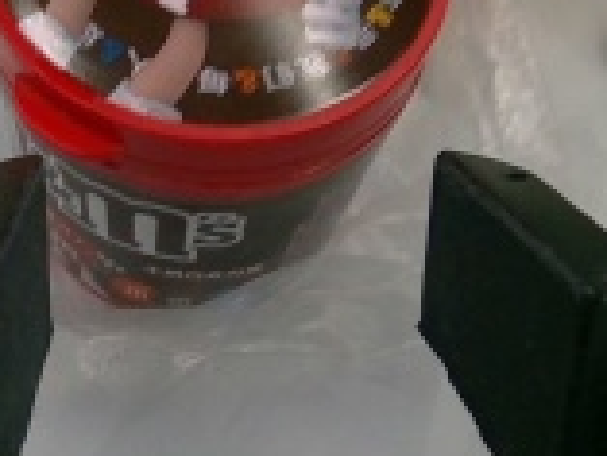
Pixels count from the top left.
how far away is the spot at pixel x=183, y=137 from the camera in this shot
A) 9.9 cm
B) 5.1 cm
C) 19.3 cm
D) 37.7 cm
A
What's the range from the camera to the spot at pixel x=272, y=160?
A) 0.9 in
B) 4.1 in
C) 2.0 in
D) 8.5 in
B
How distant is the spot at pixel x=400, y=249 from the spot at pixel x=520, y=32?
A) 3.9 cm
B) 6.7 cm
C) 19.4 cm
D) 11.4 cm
B
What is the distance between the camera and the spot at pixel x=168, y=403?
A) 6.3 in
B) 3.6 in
A
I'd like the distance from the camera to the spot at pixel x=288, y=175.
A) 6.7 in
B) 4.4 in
B
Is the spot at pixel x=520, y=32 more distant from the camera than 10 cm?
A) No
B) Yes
B
